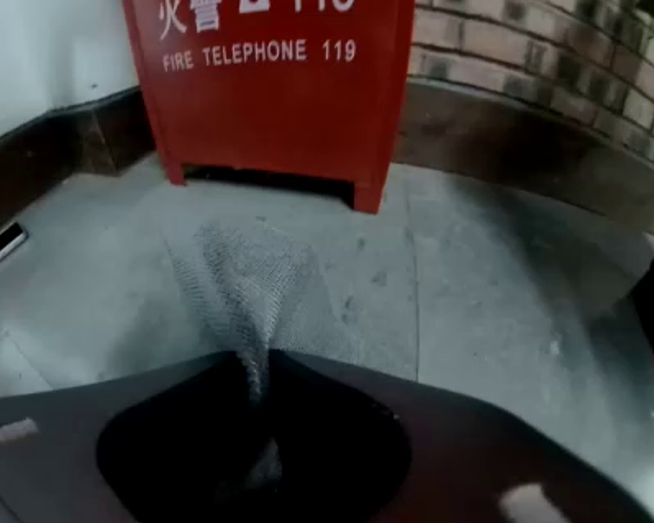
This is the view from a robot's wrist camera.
Judging by depth only, is pixel <187, 23> nearer to the viewer than pixel <79, 186>?

yes

Judging by depth only, is pixel <45, 97> nearer to the viewer than pixel <186, 9>?

no

What distance separates pixel <174, 41> from pixel <45, 97>? Give it in cm.

40.9 centimetres

How far into the scene is pixel <356, 151>, counting from the camera? Give it in cm.

27.2 centimetres

Between pixel <187, 23> and pixel <356, 151>, what's the distance? Give it in cm.

24.6 centimetres

